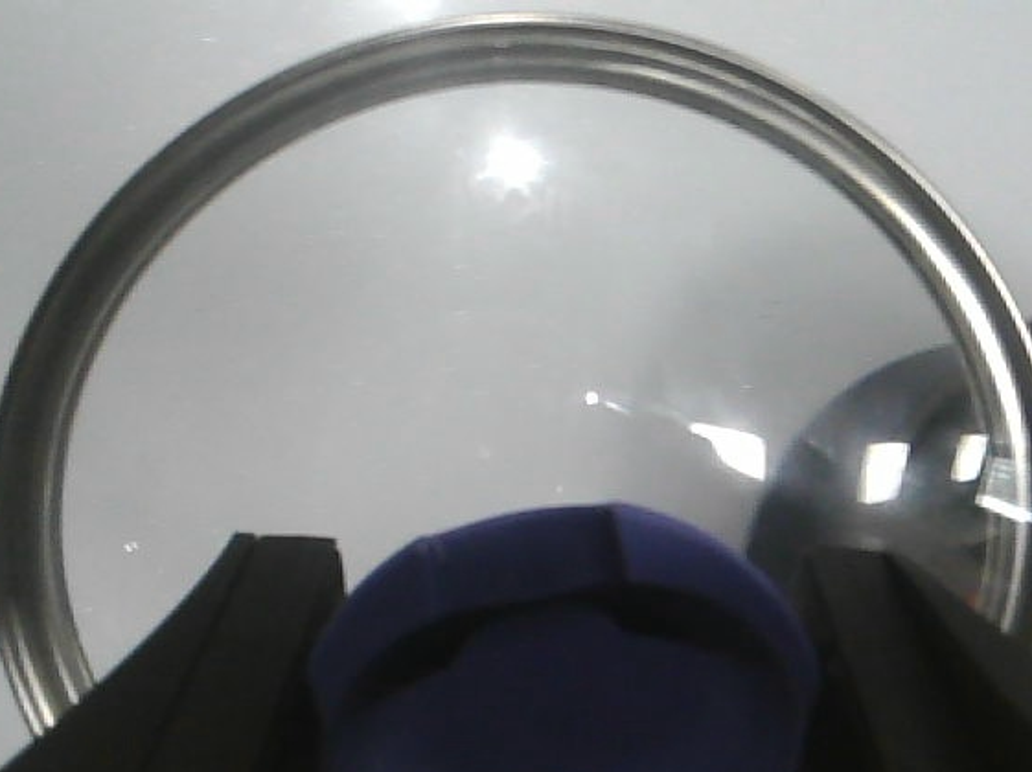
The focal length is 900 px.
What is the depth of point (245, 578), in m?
0.097
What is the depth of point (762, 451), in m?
0.295
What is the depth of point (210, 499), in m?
0.278
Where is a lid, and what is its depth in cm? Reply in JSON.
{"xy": [593, 267], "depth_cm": 29.1}
